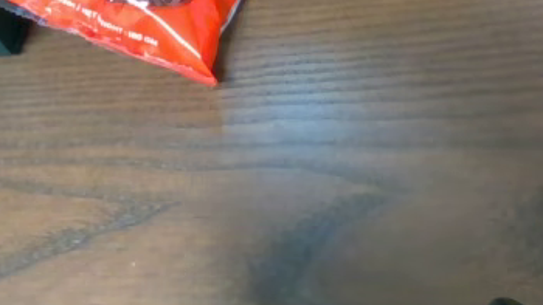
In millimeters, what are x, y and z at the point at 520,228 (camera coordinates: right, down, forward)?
(86, 26, 181)

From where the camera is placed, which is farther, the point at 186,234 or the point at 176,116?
the point at 176,116

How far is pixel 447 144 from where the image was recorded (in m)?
0.197

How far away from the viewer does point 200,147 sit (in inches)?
8.10

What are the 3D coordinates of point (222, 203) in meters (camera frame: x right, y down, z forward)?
(-0.019, 0.020, 0.195)

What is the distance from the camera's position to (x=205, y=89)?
21.8cm

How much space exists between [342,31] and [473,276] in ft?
0.370

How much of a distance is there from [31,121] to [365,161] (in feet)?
0.482

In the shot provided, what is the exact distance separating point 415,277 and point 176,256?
0.281 ft

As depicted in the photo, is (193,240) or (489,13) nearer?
(193,240)

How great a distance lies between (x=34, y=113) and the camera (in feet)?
0.725

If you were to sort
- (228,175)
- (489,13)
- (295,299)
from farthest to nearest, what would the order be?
(489,13)
(228,175)
(295,299)

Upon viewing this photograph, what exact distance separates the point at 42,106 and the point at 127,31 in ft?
0.194

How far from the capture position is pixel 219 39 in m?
0.228

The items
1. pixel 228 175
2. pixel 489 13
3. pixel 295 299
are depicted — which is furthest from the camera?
pixel 489 13

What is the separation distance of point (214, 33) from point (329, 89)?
0.173 ft

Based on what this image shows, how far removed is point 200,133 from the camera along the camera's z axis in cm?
20.9

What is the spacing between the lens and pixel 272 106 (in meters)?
0.211

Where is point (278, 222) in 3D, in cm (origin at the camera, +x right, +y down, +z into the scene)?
(0.2, 2.6, 19.0)

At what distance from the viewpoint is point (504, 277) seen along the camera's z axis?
175mm

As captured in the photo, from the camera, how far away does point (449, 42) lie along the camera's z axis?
0.709 ft

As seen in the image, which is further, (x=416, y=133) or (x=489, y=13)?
(x=489, y=13)

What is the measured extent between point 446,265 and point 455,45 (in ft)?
0.304
